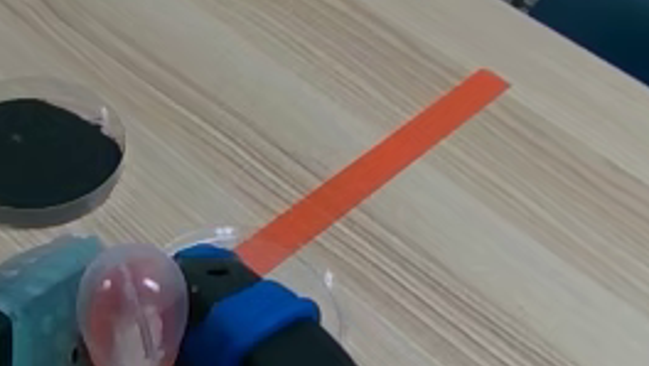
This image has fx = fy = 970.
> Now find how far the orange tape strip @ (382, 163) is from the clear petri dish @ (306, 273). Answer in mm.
85
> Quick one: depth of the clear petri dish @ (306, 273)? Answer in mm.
438
